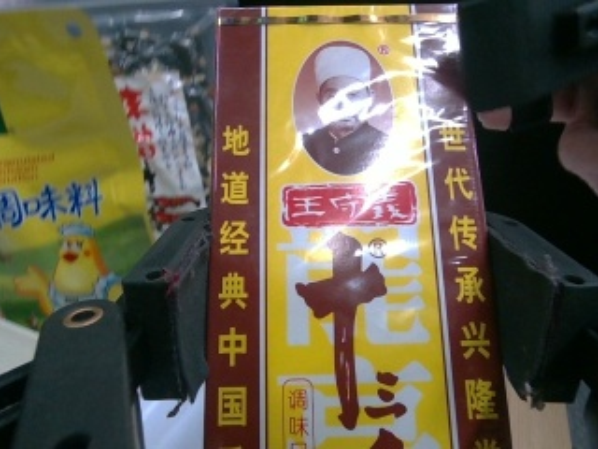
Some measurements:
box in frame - yes
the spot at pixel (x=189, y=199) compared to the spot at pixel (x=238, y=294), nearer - the spot at pixel (x=238, y=294)
